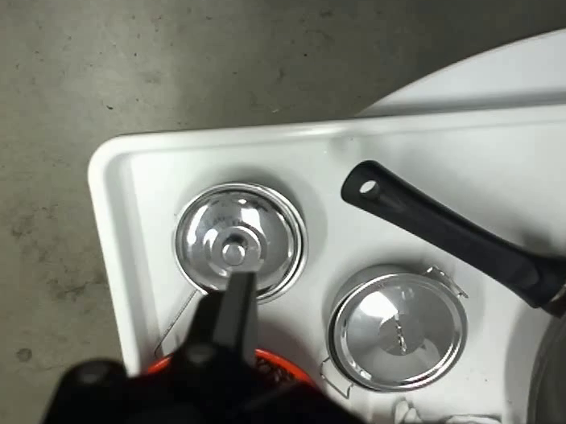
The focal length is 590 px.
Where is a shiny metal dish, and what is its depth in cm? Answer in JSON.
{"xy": [397, 329], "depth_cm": 44.2}
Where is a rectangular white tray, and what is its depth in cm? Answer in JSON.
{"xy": [558, 172], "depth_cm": 44.2}
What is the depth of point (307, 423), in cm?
9.1
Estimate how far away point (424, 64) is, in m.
1.143
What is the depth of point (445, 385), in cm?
49.9
